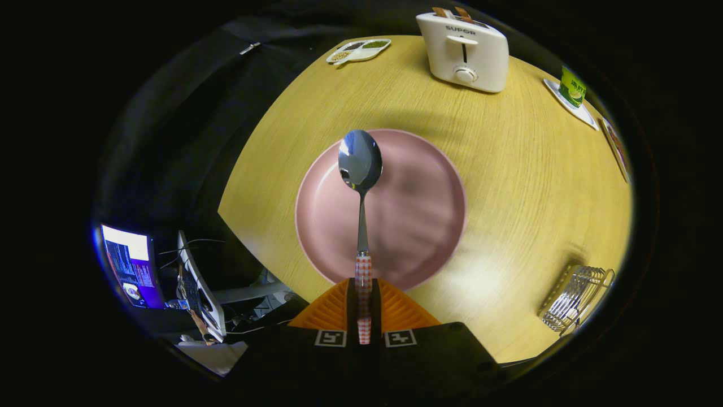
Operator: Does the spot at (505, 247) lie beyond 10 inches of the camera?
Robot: No
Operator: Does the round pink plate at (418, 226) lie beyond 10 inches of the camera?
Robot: No
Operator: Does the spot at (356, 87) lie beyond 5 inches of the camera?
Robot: Yes
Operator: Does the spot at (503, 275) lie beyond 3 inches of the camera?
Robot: Yes
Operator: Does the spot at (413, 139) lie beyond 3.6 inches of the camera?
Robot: Yes
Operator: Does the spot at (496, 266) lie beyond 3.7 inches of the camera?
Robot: Yes
